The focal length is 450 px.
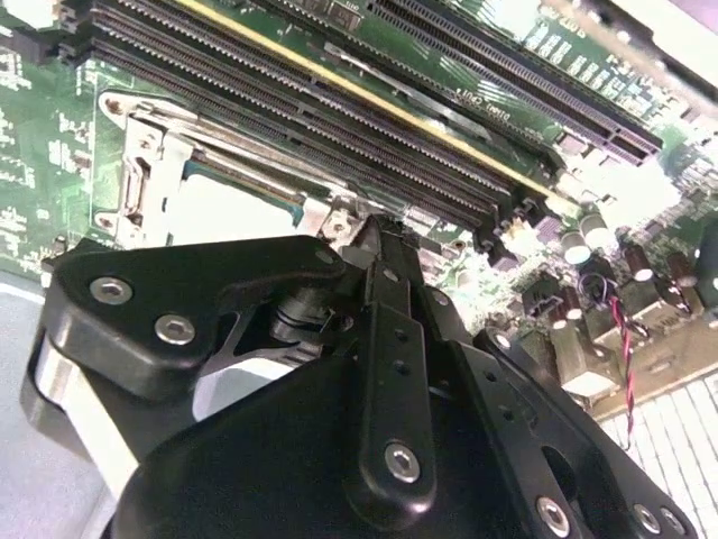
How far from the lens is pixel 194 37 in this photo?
4.77 inches

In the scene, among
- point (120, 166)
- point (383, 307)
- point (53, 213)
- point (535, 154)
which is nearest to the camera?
point (383, 307)

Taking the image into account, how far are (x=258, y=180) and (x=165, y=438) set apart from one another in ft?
0.337

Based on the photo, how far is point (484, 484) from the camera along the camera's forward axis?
7.1 centimetres

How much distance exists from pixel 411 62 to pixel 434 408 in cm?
9.1

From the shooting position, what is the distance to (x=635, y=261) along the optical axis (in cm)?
15.6

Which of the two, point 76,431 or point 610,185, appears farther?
point 610,185

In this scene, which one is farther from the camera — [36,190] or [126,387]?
[36,190]

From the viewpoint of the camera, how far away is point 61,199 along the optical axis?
173 millimetres

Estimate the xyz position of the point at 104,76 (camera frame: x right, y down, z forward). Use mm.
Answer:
(-77, -58, 134)

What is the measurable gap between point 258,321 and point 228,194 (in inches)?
2.53

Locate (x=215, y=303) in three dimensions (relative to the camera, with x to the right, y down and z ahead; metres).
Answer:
(-0.025, 0.006, 0.079)

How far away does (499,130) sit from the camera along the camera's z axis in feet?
0.438

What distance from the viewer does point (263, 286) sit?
9.2 cm

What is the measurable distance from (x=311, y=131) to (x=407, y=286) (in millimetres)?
58

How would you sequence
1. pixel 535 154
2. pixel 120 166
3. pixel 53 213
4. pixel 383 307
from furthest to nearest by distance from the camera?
pixel 53 213 > pixel 120 166 > pixel 535 154 > pixel 383 307

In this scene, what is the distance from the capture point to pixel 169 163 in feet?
0.480

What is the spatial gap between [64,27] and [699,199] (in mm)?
192

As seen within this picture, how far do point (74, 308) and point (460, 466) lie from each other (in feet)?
0.215

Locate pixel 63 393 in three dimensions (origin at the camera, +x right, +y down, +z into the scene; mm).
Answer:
(-48, 20, 71)

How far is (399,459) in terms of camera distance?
0.063 metres

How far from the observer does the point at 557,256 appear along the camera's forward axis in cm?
16.7

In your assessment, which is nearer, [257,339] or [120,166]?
[257,339]
